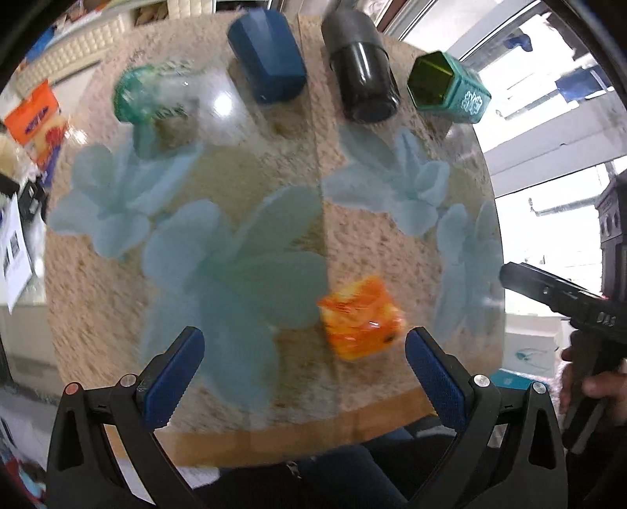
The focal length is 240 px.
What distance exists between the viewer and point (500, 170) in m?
0.595

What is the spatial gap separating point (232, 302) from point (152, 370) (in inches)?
5.29

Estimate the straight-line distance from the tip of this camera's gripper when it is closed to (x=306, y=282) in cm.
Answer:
9.2

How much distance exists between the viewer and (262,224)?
0.215m

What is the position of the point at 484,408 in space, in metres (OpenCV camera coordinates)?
(0.056, 0.047, 0.049)

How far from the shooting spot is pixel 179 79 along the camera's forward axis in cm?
14.5

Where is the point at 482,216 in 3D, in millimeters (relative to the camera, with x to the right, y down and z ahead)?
(274, -69, 302)

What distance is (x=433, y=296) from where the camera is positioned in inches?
10.26

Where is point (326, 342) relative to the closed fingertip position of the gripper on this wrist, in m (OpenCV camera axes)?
(0.018, 0.044, 0.092)

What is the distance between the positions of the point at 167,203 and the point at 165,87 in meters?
0.114

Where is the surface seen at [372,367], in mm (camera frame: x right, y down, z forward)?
(68, 115, 233)

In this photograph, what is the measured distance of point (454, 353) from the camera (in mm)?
267

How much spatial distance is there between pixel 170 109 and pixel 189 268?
0.156m

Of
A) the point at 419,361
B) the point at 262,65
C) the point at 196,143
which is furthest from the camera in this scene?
the point at 196,143

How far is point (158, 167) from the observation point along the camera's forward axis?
191 mm

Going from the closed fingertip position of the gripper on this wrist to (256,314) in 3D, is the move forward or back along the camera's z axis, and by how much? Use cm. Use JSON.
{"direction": "forward", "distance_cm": 7.8}

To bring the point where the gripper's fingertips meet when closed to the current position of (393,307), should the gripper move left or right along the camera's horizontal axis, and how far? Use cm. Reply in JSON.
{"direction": "right", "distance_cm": 6.5}

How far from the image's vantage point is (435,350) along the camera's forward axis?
8.7 centimetres

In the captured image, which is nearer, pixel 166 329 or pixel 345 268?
pixel 166 329

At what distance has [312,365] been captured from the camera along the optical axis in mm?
217

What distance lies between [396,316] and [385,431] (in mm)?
184

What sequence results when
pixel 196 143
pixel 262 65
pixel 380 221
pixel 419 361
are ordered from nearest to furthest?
1. pixel 419 361
2. pixel 262 65
3. pixel 196 143
4. pixel 380 221

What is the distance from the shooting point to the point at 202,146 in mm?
204

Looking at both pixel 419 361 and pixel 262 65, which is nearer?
pixel 419 361

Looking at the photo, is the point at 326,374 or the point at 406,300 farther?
the point at 406,300

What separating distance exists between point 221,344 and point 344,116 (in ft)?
0.921

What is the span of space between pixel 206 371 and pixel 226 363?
0.022 m
